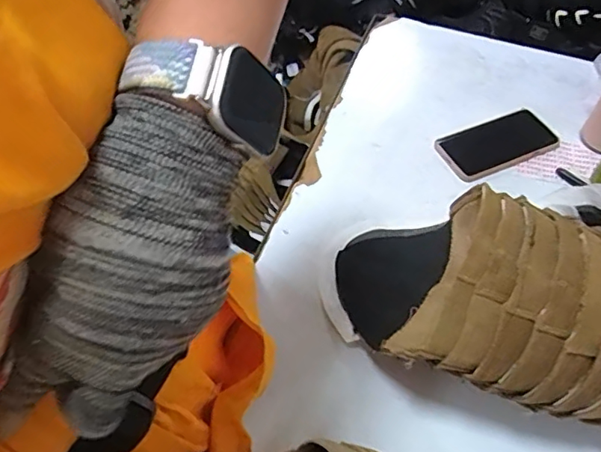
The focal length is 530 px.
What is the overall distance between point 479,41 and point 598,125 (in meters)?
0.269

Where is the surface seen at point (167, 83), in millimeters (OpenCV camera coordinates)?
(-53, -56, 210)

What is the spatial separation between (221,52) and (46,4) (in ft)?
0.213

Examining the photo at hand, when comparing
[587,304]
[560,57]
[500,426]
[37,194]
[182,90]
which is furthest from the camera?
[560,57]

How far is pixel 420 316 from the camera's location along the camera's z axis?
0.520 metres

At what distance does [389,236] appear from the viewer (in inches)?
24.76

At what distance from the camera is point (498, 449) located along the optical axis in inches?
20.04

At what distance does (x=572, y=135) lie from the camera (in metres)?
0.780

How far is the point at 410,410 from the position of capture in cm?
52.4

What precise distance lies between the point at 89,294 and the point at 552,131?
0.746 metres

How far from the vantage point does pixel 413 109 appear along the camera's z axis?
810mm

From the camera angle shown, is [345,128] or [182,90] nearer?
[182,90]

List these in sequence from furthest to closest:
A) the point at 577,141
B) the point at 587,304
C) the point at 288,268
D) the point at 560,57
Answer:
1. the point at 560,57
2. the point at 577,141
3. the point at 288,268
4. the point at 587,304

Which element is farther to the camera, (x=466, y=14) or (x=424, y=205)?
(x=466, y=14)

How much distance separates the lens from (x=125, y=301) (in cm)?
20.2

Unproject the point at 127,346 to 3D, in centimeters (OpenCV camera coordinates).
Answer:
(-6.7, 4.7, 20.7)

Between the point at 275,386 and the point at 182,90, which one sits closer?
the point at 182,90

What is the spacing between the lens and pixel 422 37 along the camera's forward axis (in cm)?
92.1

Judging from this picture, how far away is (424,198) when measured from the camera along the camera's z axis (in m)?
0.678

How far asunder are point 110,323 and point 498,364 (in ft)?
1.119

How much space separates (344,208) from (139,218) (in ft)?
1.554

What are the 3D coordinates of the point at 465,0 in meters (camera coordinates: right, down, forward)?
(0.499, -0.682, 1.611)

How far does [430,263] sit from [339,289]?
102 millimetres
